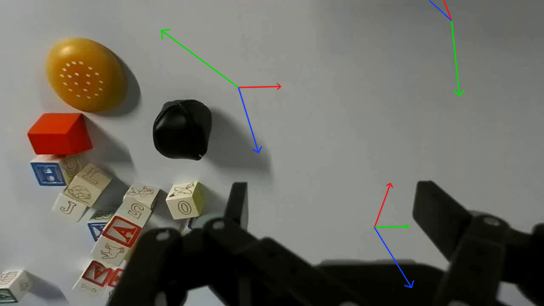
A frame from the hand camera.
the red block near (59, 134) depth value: 30 centimetres
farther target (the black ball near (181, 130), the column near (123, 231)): the column
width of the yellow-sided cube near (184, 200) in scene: 4 centimetres
